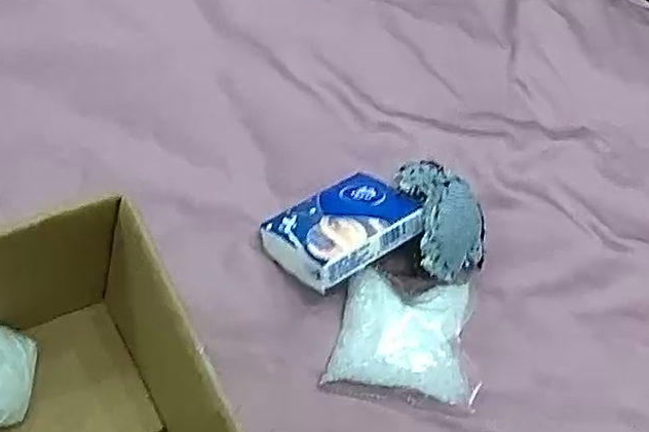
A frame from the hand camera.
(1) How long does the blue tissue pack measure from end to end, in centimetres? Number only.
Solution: 7.5
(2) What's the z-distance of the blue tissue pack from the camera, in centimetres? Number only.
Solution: 38.4
